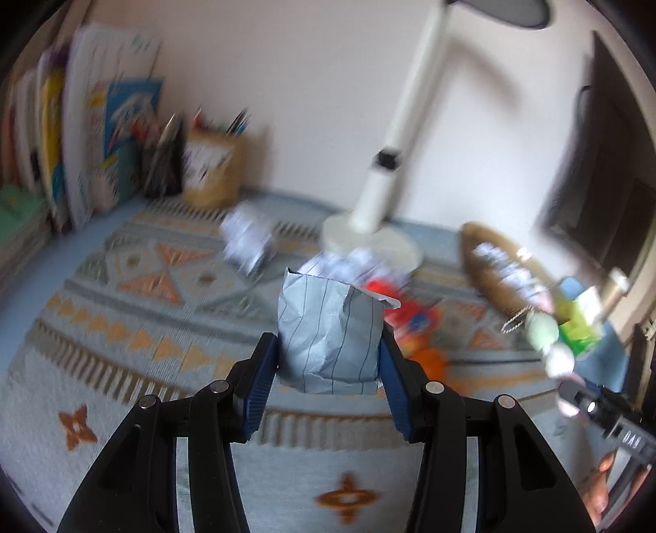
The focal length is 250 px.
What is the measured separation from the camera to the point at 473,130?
13.61 inches

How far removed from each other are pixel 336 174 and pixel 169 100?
346mm

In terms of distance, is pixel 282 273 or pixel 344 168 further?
pixel 344 168

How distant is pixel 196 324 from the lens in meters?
0.198

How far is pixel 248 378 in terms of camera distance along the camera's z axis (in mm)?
80

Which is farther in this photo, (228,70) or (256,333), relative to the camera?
(228,70)

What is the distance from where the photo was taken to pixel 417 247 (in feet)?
1.400

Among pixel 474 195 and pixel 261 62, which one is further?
pixel 474 195

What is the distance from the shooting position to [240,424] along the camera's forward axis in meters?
0.062

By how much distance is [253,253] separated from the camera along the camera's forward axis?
0.830 feet

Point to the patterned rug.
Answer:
(102, 327)

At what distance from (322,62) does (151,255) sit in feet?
1.220

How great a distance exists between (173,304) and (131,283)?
0.199ft

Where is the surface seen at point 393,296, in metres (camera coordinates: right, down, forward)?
(0.068, 0.022, 0.244)

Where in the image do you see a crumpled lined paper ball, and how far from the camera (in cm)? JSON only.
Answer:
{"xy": [328, 332], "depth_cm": 10.3}

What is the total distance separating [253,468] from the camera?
12.2cm

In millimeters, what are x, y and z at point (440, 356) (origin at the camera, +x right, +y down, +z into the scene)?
(102, 73, 199)

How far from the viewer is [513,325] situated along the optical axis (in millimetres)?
323

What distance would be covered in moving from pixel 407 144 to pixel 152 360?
0.458 m
